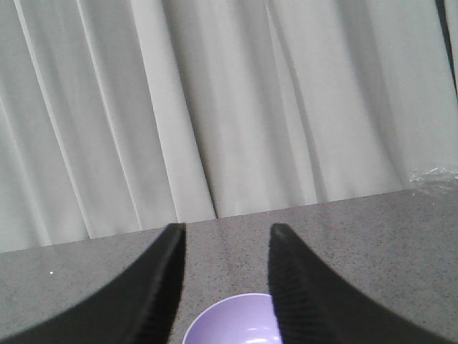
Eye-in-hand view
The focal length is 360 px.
Measured along the approach axis, the fingertips are short of the bowl @ (240, 319) by 23.4 centimeters.
To be aimed dead at the bowl @ (240, 319), I should move in my camera view down.
Relative to the gripper, the bowl @ (240, 319) is on the right.
